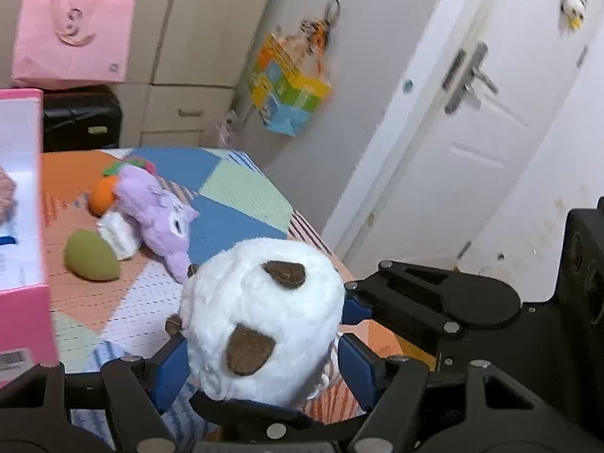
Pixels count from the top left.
Operator: Ignore everything else; how wide is the white plush toy at 262,309? I need it in cm. Digits only.
Robot: 6.8
Operator: Compute the depth of the purple plush in camera coordinates. I need it in cm. Digits only.
Robot: 33.5
Operator: Which object, the white plush toy at 262,309 or the orange ball, has more distance to the camera?
Robot: orange ball
Operator: How far do you reckon the purple plush at 159,212 is from the white plush toy at 262,309? I need it in cm. Digits only.
Robot: 22.3
